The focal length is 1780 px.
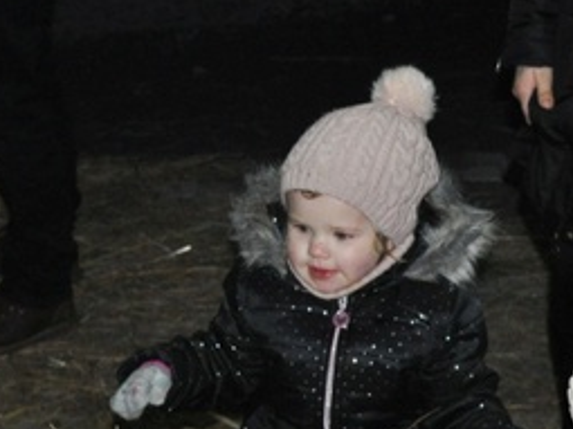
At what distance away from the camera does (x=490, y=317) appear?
5.34 meters

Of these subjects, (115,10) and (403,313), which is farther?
(115,10)

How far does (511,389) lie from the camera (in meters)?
4.88

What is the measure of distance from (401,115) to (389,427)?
2.00ft

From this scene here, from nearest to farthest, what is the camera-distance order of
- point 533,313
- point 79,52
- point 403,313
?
point 403,313 → point 533,313 → point 79,52

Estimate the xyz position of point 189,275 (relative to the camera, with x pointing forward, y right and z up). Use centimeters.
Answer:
(572, -31, -19)

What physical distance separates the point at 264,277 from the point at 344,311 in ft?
0.60

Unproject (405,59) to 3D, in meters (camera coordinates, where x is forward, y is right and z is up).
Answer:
(8.39, 0.55, 0.72)

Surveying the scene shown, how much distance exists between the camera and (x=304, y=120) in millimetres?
7420

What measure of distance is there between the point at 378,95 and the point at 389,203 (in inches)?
10.1

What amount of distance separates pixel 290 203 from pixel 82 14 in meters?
6.40

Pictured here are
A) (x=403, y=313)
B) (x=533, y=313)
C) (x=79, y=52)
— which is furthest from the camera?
(x=79, y=52)

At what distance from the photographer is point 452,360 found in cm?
338

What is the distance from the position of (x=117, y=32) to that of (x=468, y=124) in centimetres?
258

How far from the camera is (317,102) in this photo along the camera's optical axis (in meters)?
7.70

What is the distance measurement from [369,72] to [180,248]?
2.46m

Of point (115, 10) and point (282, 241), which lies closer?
point (282, 241)

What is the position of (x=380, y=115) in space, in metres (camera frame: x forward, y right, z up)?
(3.27, 0.17, 0.18)

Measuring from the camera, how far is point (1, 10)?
460 centimetres

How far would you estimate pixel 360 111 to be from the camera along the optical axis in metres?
3.29

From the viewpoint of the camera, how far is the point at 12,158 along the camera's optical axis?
4.77 meters

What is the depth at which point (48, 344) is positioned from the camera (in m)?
5.13

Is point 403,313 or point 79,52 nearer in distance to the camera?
point 403,313
